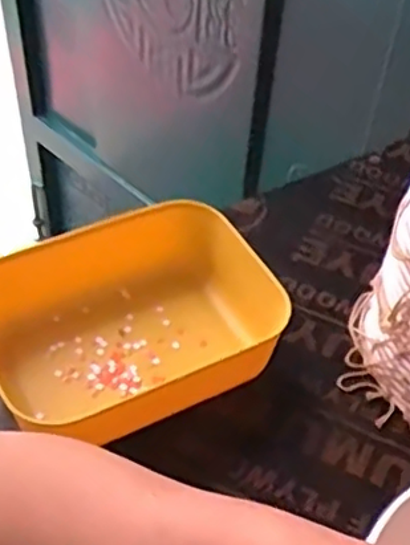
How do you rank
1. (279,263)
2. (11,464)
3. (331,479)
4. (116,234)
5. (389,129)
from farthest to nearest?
(389,129)
(279,263)
(116,234)
(331,479)
(11,464)

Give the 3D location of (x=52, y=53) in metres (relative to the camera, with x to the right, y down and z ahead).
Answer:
(-0.232, -0.329, 1.203)

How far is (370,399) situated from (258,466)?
0.094 m

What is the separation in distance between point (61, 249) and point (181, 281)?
0.092m

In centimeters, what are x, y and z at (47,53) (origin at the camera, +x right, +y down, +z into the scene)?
(-24.5, -33.6, 122.9)

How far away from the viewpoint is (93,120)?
4.087 ft

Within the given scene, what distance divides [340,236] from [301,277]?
55 millimetres

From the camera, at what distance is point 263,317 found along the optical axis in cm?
50.5

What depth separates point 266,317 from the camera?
1.649 feet

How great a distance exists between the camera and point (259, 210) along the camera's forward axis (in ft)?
2.076

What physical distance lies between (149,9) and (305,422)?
670mm

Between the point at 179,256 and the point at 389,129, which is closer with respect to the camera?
the point at 179,256

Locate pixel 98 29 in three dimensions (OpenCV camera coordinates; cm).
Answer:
(-15.2, -34.4, 113.7)

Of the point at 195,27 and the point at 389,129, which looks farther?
the point at 195,27

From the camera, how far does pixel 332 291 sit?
0.579m

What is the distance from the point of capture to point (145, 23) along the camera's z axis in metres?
1.011

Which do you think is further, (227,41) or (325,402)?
(227,41)

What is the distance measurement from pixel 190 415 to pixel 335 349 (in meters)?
0.120

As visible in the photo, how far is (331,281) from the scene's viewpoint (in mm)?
585

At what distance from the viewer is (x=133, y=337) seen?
20.89 inches

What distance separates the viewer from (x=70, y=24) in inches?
44.86

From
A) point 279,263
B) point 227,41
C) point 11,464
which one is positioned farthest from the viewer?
point 227,41

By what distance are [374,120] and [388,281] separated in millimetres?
333
